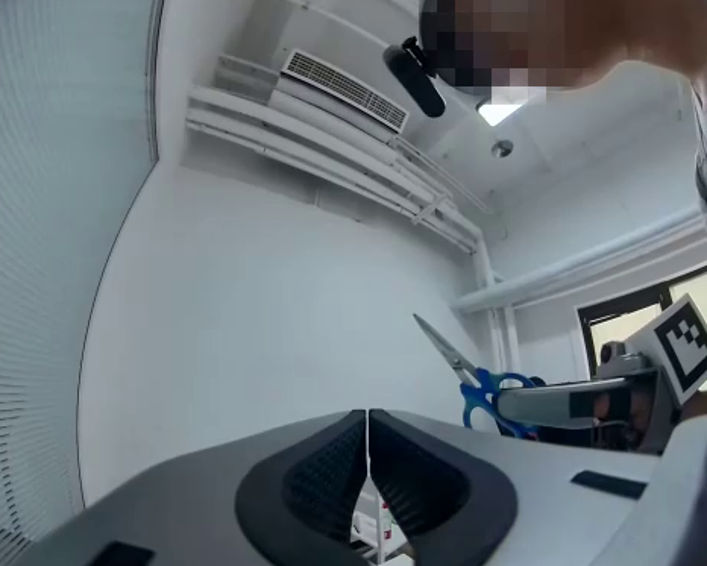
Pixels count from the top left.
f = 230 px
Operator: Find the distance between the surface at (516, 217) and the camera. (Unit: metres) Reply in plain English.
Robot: The photo places the surface at (516, 217) at a depth of 2.18 m.
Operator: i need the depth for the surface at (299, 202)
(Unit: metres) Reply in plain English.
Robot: The range from the camera to the surface at (299, 202) is 1.77 m.
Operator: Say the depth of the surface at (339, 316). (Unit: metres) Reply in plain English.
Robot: The surface at (339, 316) sits 1.58 m from the camera.
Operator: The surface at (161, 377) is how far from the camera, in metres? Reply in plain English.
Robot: The camera is separated from the surface at (161, 377) by 0.90 m.
